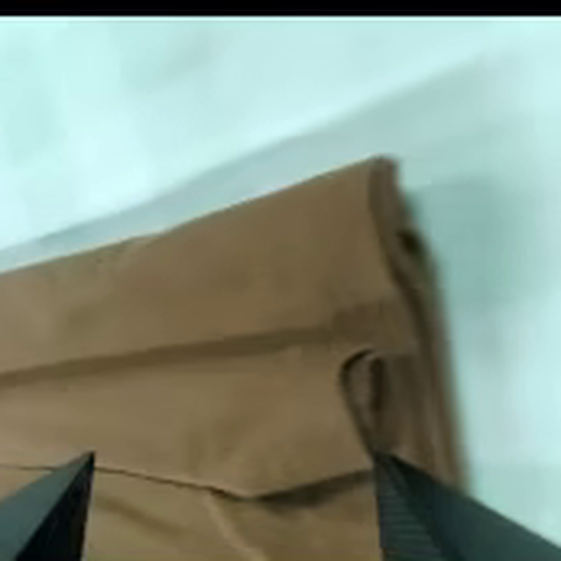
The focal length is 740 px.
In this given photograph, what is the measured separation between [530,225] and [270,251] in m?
0.067

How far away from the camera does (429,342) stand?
0.191 m

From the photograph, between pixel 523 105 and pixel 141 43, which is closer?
pixel 523 105

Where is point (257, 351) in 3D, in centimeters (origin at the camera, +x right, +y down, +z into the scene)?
(-0.7, 2.1, 22.0)

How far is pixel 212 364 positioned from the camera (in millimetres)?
233

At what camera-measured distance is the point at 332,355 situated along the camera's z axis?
0.663 ft

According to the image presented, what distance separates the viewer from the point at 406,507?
0.169 meters

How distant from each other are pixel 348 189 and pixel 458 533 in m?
0.084

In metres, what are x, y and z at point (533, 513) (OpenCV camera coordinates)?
(0.066, 0.061, 0.197)

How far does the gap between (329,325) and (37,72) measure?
0.149m

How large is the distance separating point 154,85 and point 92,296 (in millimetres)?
76

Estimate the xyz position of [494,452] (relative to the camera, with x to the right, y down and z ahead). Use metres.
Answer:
(0.057, 0.046, 0.199)

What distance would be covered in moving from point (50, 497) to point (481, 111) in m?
0.128

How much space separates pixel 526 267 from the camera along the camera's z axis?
0.177 m

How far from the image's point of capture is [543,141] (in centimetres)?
16.5

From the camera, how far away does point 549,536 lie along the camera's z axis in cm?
19.4

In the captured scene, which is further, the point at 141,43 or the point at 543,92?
the point at 141,43

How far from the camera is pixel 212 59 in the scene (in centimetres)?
21.5

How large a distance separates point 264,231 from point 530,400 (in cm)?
8.1

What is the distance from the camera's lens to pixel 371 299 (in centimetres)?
19.0
